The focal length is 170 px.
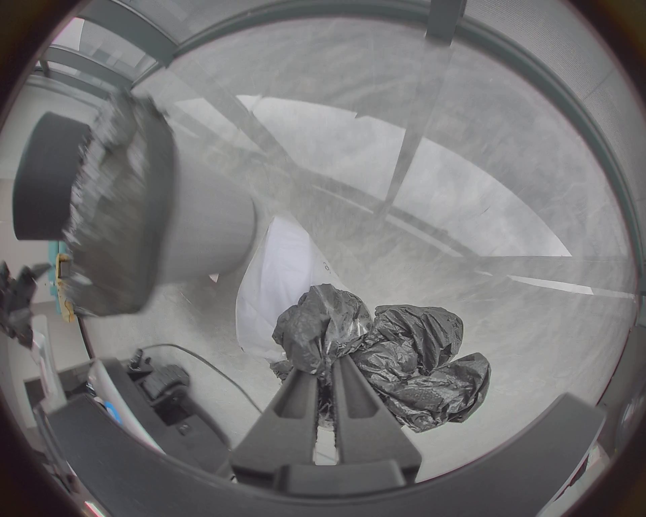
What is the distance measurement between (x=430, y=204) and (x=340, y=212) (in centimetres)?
13.9

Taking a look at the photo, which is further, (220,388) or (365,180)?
(220,388)

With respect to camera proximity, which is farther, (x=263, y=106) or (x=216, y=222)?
(x=263, y=106)

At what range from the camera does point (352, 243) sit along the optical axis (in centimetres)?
26.0

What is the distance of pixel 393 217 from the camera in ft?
0.80

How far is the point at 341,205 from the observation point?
26.1 centimetres

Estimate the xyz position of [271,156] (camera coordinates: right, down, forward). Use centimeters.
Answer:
(-9.5, -19.1, 28.8)

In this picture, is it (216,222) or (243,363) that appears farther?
(243,363)

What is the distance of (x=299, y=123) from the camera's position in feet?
0.89

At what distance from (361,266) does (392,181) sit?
139 mm

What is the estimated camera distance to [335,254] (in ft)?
0.88

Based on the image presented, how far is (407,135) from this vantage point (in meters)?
0.23

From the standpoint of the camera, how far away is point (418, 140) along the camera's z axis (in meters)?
0.23

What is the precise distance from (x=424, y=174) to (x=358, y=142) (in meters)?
0.12

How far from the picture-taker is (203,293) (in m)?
0.34

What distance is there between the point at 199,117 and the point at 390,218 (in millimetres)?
575

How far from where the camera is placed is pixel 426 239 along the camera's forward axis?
9.17 inches

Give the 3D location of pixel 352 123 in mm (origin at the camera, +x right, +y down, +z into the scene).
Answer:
(51, -232, 250)

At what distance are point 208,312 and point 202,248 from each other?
9.09 inches

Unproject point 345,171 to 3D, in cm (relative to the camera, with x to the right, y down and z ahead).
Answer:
(3.6, -13.9, 25.7)

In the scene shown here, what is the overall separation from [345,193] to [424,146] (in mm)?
152
